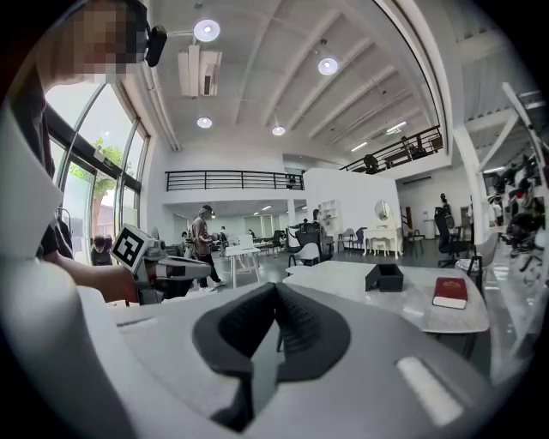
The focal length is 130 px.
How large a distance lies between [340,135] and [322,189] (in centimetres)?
430.0

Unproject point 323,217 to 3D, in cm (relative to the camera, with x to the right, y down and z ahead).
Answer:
(201.1, -4.3, 516.3)

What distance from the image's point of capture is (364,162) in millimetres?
4996

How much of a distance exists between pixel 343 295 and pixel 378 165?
6.266m

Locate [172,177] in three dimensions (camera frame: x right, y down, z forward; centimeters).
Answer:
(-404.4, -160.1, 420.3)

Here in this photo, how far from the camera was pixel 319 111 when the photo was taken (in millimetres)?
5093

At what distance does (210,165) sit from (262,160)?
2.389 meters

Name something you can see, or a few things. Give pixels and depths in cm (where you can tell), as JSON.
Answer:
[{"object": "red box", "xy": [450, 291]}, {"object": "black box", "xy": [384, 276], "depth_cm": 53.4}]

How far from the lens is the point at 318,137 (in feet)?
22.890

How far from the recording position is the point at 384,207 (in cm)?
311.7

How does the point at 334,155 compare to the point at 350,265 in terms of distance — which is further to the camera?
the point at 334,155

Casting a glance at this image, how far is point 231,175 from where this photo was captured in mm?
5158

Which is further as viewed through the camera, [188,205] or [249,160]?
[249,160]

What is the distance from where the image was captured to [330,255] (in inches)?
91.97

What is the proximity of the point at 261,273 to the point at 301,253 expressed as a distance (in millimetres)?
1531

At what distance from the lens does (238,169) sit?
5340 millimetres

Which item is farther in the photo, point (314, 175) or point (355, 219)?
point (314, 175)

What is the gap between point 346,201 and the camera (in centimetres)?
434.2
